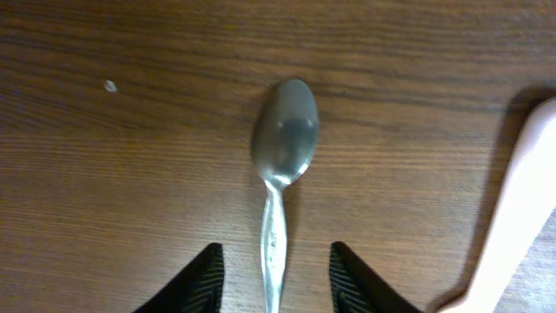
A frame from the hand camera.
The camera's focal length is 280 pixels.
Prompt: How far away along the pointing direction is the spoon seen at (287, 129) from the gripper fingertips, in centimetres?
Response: About 3.9 centimetres.

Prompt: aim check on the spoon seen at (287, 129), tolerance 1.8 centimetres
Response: No.

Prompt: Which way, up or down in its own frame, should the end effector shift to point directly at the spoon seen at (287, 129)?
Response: Up.

